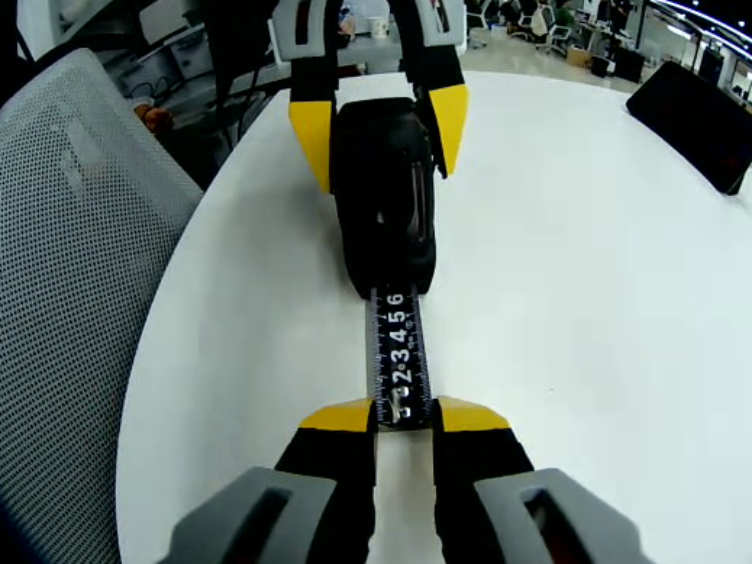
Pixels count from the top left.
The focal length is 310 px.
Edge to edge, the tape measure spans 2cm.
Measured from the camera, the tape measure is 13cm away.
